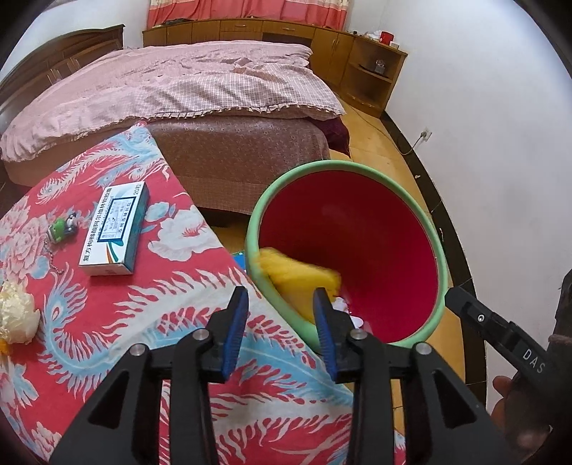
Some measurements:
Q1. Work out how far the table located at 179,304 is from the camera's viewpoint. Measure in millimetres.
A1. ~135 mm

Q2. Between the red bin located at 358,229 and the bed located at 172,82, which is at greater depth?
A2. the bed

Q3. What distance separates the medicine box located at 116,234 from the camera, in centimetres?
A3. ~13.6 cm

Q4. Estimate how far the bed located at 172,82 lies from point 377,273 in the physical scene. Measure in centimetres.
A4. ~74.5 cm

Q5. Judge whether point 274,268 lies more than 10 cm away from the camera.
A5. yes

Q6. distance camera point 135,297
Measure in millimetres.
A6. ~131 mm

